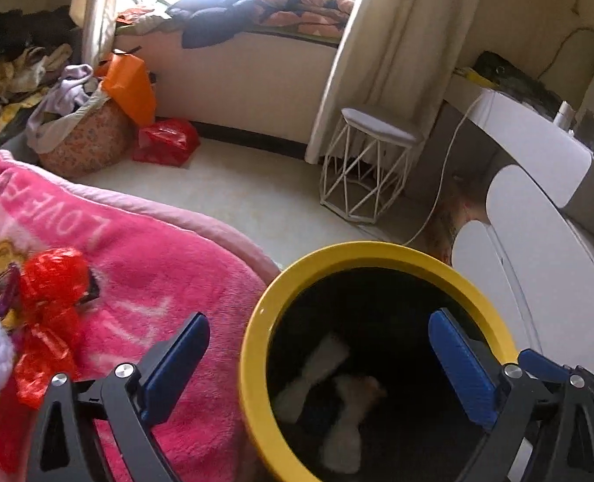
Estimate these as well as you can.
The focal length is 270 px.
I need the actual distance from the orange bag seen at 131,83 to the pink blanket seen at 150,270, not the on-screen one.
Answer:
Approx. 1.279 m
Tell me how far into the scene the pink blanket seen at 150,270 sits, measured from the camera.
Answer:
Approx. 0.223 m
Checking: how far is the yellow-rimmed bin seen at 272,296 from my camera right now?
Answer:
Approx. 0.206 m
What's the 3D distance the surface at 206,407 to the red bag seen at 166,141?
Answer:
Approx. 1.313 m
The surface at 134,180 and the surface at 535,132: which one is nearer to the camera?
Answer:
The surface at 535,132
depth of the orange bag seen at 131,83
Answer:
Approx. 0.956 m
